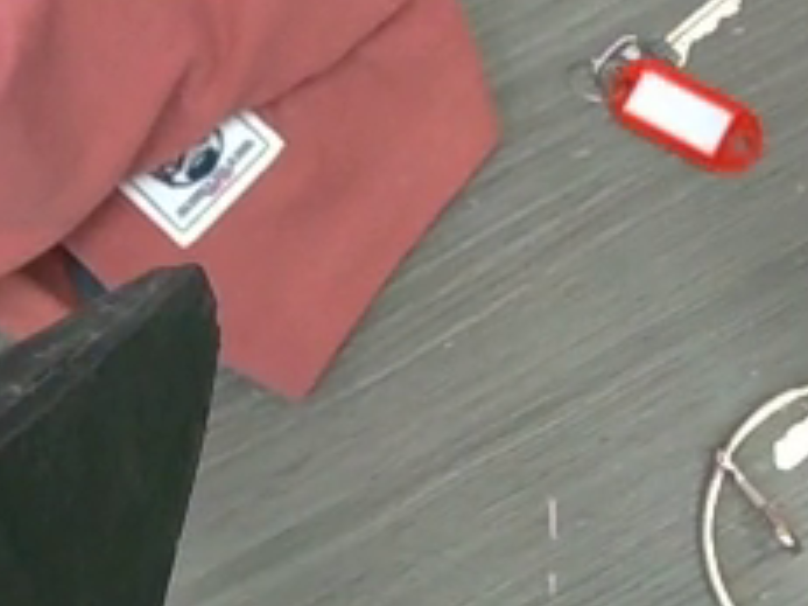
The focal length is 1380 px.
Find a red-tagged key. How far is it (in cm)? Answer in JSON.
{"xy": [676, 110], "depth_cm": 41.0}
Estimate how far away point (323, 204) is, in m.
0.387
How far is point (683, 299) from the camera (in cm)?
39.7
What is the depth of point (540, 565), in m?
0.378
